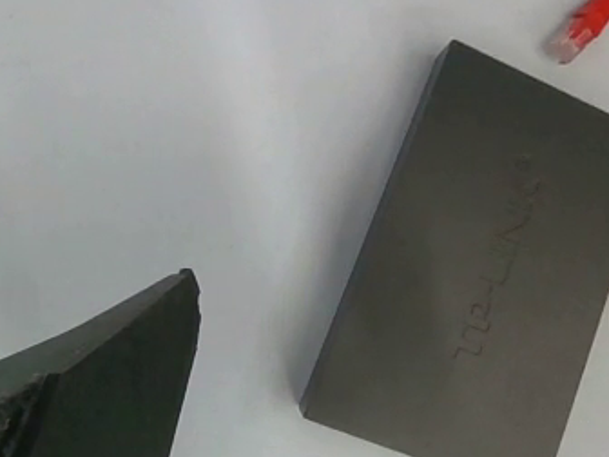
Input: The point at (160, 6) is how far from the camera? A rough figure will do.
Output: Approx. 29 cm.
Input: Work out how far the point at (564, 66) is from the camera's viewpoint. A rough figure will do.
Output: Approx. 31 cm.
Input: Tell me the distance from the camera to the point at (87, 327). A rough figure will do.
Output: Approx. 12 cm.
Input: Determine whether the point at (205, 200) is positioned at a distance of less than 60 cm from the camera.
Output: Yes.
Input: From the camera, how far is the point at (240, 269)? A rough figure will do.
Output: Approx. 29 cm.
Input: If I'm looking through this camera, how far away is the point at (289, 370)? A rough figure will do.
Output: Approx. 28 cm.
